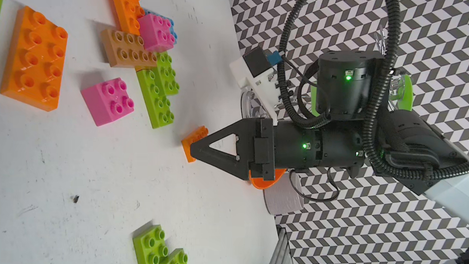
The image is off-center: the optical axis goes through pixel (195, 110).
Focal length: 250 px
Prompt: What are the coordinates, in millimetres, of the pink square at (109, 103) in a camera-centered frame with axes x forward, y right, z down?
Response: (224, -96, -23)

